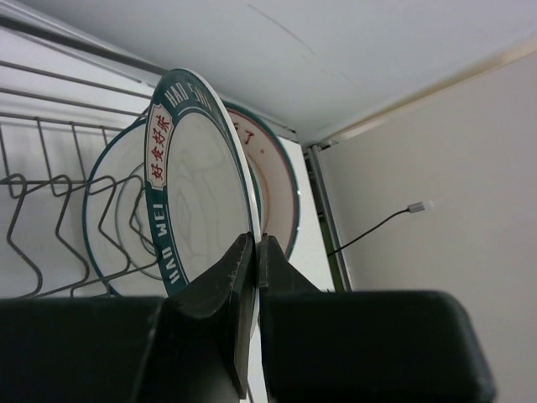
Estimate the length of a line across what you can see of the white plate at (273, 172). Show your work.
Actual span ≈ 12.3 cm
Opposite edges: (252, 113), (292, 249)
Span in the image = √((292 − 252)² + (249 − 113)²) = 142 px
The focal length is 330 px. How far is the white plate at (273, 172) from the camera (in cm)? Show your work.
Distance from the camera = focal length × actual span ÷ span in the image = 330 × 12.3 ÷ 142 = 28.6 cm
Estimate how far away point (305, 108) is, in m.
0.760
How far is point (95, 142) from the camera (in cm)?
35.4
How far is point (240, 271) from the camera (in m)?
0.098
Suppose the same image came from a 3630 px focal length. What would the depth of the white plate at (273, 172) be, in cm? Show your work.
Distance from the camera = focal length × actual span ÷ span in the image = 3630 × 12.3 ÷ 142 = 314.4 cm
